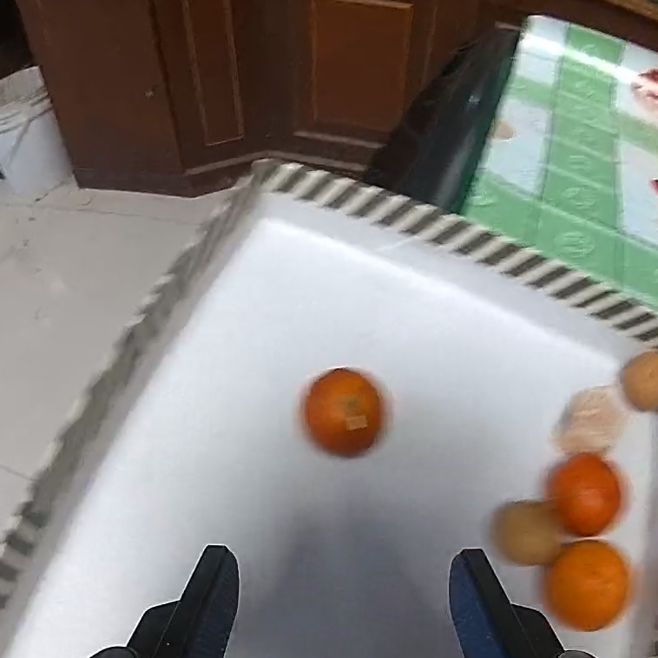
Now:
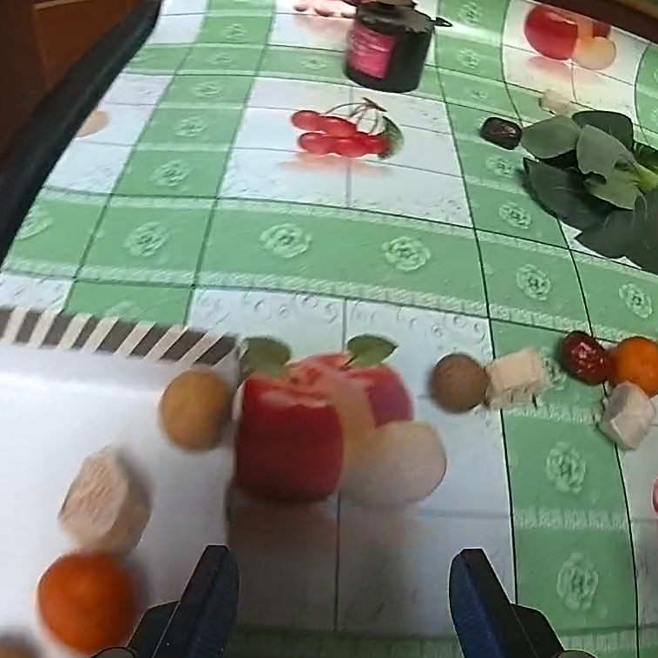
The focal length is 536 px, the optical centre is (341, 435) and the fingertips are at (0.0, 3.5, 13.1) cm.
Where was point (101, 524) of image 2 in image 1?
[606, 439]
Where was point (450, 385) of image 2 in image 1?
out of view
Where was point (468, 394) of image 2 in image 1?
out of view
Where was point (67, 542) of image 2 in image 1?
[555, 450]
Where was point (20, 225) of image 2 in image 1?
[468, 193]
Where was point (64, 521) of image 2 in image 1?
[566, 430]
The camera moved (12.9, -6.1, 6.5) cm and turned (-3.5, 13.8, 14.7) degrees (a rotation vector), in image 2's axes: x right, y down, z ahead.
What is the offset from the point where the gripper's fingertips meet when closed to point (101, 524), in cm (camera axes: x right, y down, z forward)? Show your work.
In image 1: (606, 439)
Lens distortion: too large to triangulate
Depth ≈ 15.6 cm
Right of the camera ≈ -7.6 cm
Down from the camera ≈ 2.8 cm
From the fingertips = (right, down, depth) - fingertips = (-7.6, 2.8, 15.6) - (0.0, 3.5, 13.1) = (-7.6, -0.7, 2.5) cm
Between the fingers? no
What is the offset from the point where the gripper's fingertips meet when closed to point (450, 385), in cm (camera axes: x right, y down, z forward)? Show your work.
In image 1: out of view, so can't triangulate
Depth ≈ 20.3 cm
Right of the camera = (x - centre x) × depth / focal length = (450 - 341) × 20.3 / 536 = 4.1 cm
Down from the camera = (y - centre y) × depth / focal length = (385 - 435) × 20.3 / 536 = -1.9 cm
From the fingertips = (right, down, depth) - fingertips = (4.1, -1.9, 20.3) - (0.0, 3.5, 13.1) = (4.1, -5.4, 7.2) cm
Between the fingers? no
